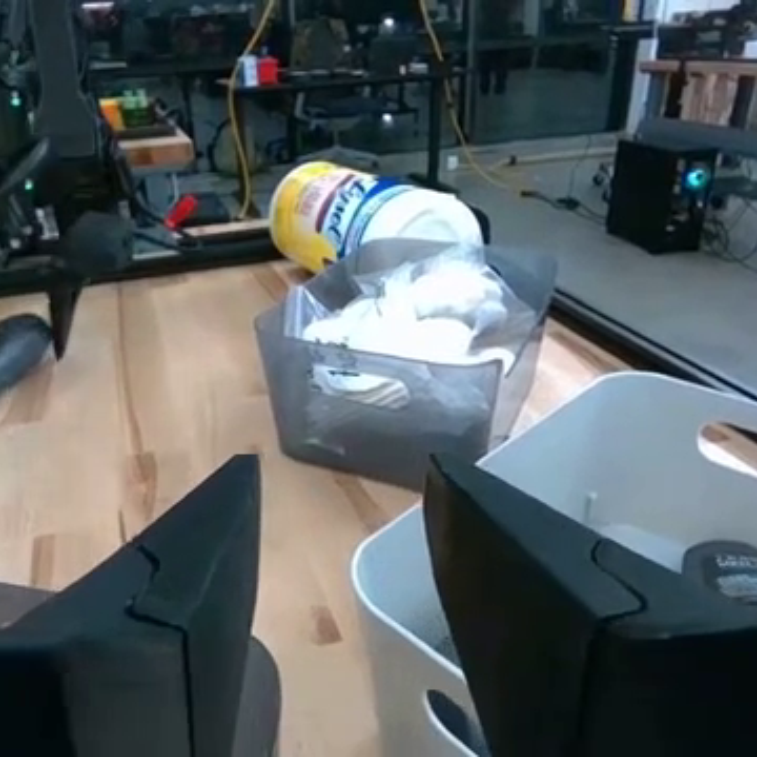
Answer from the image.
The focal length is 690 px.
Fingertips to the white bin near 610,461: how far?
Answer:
10.0 inches
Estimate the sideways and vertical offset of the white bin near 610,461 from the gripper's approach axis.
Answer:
right: 5.5 inches / down: 3.7 inches
